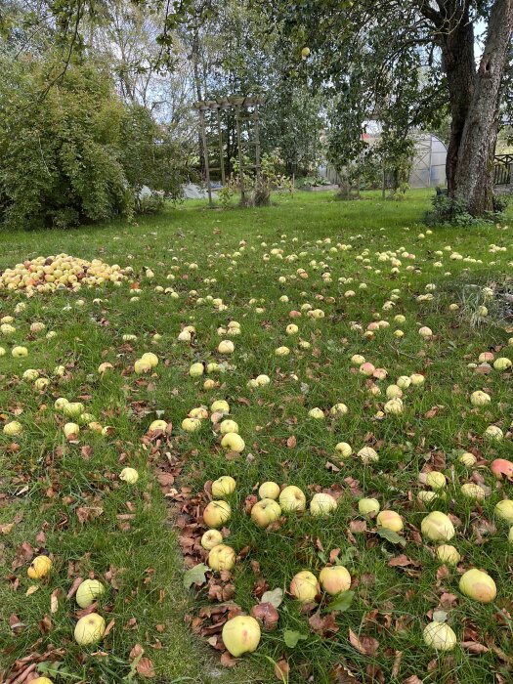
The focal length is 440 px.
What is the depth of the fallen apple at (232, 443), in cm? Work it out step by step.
Edges: (220, 443), (245, 443)
True size ≈ 14.1 cm
Apparent size = 245 - 220 = 25 px
Depth = focal length × true size / apparent size = 440 × 14.1 / 25 = 248.2 cm
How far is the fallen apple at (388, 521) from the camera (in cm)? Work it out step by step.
Edges: (376, 521), (403, 521)
True size ≈ 12.0 cm
Apparent size = 403 - 376 = 27 px
Depth = focal length × true size / apparent size = 440 × 12.0 / 27 = 195.6 cm
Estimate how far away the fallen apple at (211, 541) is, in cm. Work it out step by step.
Edges: (201, 545), (221, 532)
True size ≈ 10.6 cm
Apparent size = √((221 - 201)² + (545 - 532)²) = 24 px
Depth = focal length × true size / apparent size = 440 × 10.6 / 24 = 194.3 cm
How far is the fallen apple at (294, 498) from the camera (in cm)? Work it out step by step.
Edges: (278, 498), (306, 499)
True size ≈ 13.1 cm
Apparent size = √((306 - 278)² + (499 - 498)²) = 28 px
Depth = focal length × true size / apparent size = 440 × 13.1 / 28 = 205.9 cm
